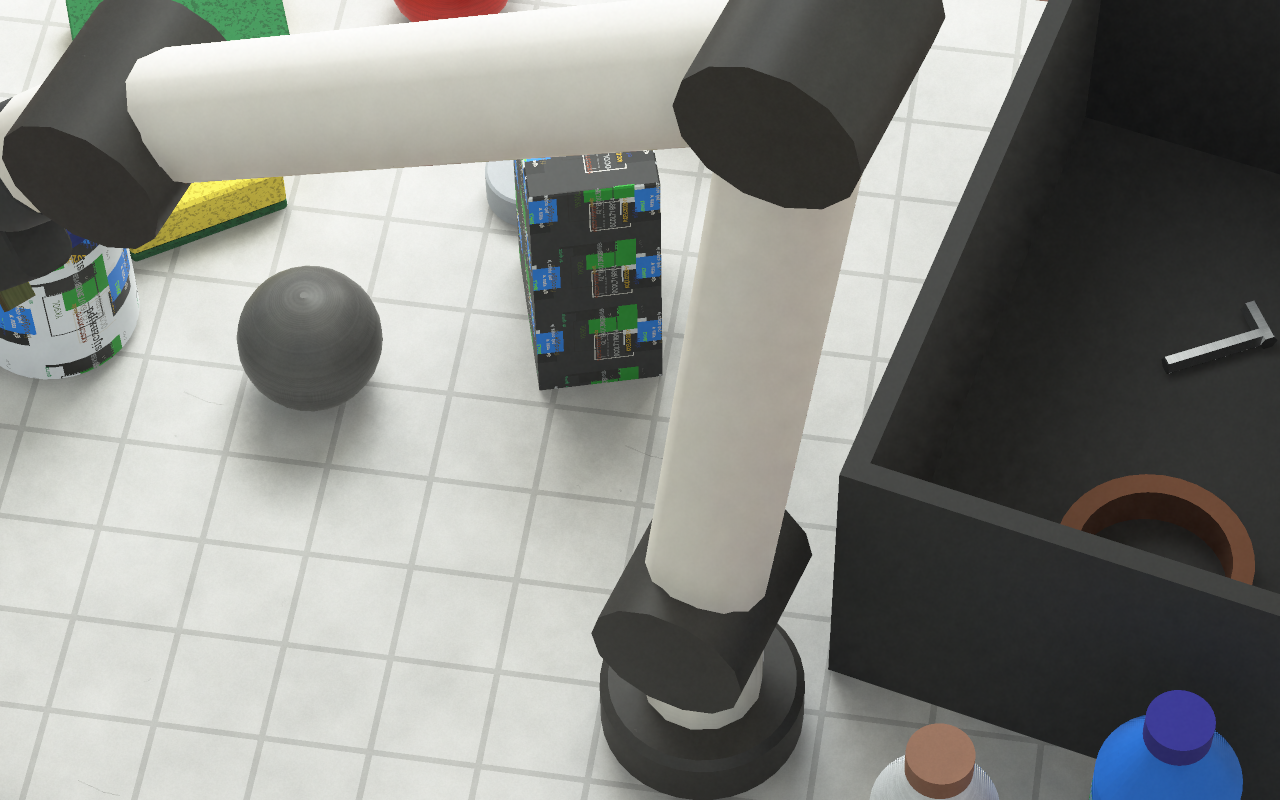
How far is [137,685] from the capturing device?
1820mm

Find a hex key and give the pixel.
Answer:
(1226,345)

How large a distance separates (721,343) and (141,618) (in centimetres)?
45.9

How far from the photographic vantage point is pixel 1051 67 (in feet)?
6.038

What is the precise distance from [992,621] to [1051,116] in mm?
296

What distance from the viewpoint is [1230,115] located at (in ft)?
6.444

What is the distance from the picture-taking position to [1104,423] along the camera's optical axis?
1897 mm

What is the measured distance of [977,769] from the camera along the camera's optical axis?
1.648m

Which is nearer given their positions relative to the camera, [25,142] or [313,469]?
[25,142]

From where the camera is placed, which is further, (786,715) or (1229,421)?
(1229,421)

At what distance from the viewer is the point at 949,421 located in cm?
187.7

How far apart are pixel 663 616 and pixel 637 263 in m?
0.236

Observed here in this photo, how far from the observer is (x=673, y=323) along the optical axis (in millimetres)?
1939

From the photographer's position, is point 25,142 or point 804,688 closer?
point 25,142

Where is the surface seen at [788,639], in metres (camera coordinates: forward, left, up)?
(1.792, -0.071, -0.114)

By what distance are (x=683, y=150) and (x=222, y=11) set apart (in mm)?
261

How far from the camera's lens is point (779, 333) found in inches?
58.36

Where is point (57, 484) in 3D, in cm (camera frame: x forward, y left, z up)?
(188.7, 29.2, -4.2)
